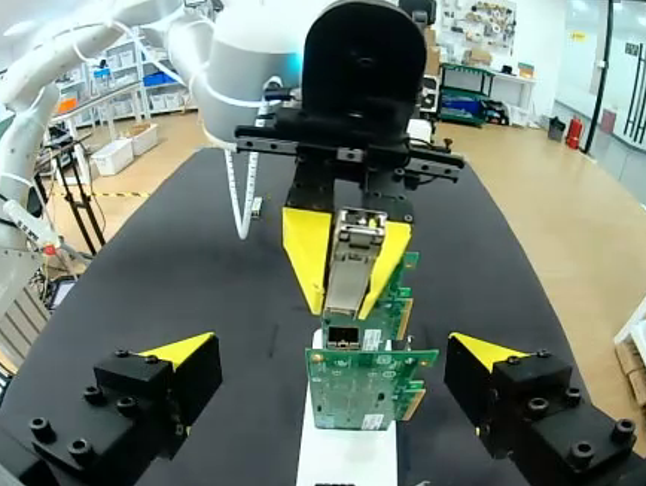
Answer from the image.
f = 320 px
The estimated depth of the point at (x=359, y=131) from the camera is 16.9 cm.
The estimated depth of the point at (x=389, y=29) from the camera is 13.1 cm.
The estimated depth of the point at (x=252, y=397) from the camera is 26.6 cm.
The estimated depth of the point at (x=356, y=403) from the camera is 18.2 cm.
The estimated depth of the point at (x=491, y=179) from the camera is 224.8 cm.
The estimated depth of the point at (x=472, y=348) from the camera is 8.9 cm.
